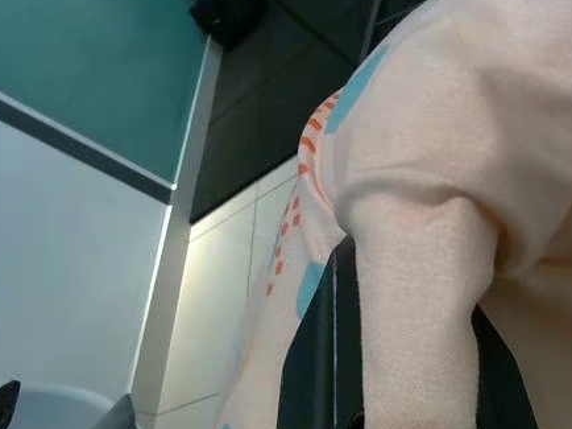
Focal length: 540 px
Input: In this photo, does the spot at pixel <552, 106> lie less than 10 cm from the point the shot was taken from?
Options: No | Yes
Output: Yes
Input: Depth reading at the spot at pixel <332, 342>?
Options: 7.0 cm | 10.0 cm
Output: 7.0 cm
Input: Between the spot at pixel <451, 349> and the spot at pixel <527, 50>, what's the distance?
Options: 9.9 cm | 2.8 cm | 18.5 cm | 5.3 cm
Output: 5.3 cm
Input: Quick check: how far is the spot at pixel <471, 85> from the spot at pixel <332, 342>?
Options: 2.9 cm | 4.6 cm
Output: 4.6 cm
Input: How far off is the spot at pixel <552, 106> from the spot at pixel <390, 181>?
Options: 4.4 cm | 3.1 cm
Output: 3.1 cm
Input: what is distance of the spot at pixel <356, 231> to the camera
Options: 8.0 cm | 34.1 cm | 13.0 cm | 21.1 cm
Output: 8.0 cm
